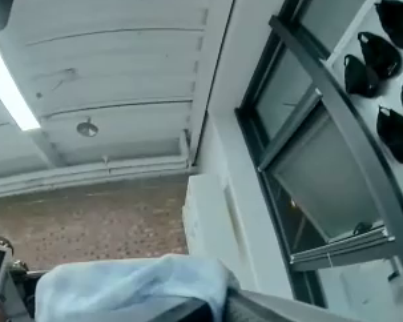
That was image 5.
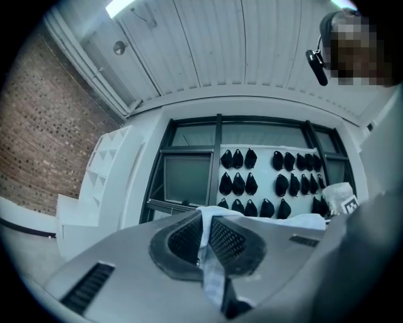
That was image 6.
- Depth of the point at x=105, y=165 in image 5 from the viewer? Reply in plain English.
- Estimated at 2.28 metres.
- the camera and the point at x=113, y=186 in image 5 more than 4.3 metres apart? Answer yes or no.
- No
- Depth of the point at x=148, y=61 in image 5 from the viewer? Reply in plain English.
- I'd say 1.71 metres.
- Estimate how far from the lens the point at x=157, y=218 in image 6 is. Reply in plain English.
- It's 1.22 metres away.
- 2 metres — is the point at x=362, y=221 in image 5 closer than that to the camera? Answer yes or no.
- Yes
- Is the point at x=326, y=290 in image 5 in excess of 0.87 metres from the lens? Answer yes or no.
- Yes
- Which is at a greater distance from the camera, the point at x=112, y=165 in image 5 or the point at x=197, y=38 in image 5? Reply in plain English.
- The point at x=112, y=165 in image 5, it's more distant.
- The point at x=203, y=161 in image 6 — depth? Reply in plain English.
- Maybe 1.37 metres.
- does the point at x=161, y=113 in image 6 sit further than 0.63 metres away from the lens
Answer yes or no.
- Yes
